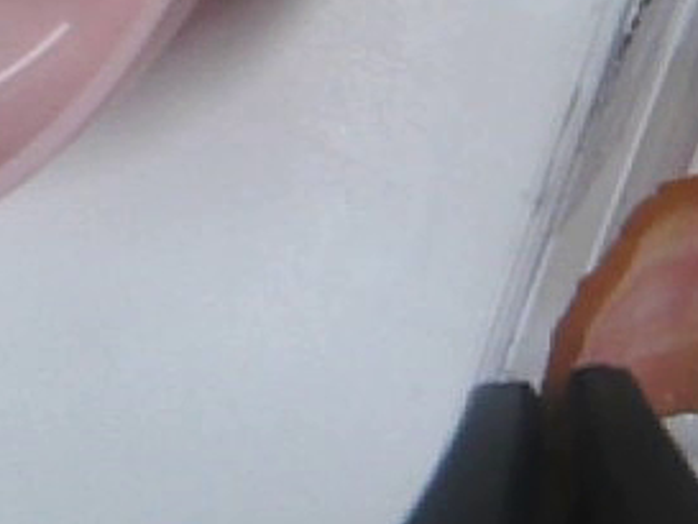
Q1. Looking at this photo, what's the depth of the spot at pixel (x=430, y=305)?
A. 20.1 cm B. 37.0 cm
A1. A

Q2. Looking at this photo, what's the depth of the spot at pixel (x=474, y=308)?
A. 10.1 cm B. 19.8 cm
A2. B

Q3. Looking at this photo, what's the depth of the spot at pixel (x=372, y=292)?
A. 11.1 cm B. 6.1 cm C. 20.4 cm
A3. C

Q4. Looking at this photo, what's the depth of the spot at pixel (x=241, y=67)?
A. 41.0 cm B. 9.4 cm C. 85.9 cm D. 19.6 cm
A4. D

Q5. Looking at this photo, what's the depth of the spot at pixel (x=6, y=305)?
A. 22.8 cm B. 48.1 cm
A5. A

